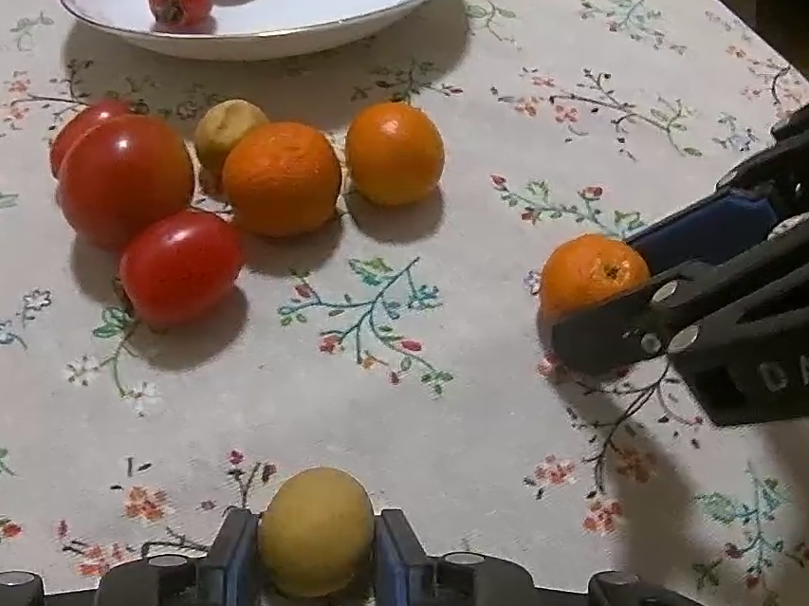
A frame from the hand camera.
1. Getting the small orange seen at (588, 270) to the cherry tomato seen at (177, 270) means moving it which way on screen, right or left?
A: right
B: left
B
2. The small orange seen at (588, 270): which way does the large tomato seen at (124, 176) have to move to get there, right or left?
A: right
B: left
A
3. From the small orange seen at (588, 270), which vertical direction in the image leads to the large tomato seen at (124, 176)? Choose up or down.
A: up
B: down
A
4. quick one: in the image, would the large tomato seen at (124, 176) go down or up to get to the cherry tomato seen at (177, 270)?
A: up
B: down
B
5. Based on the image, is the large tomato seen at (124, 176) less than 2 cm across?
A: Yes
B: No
B
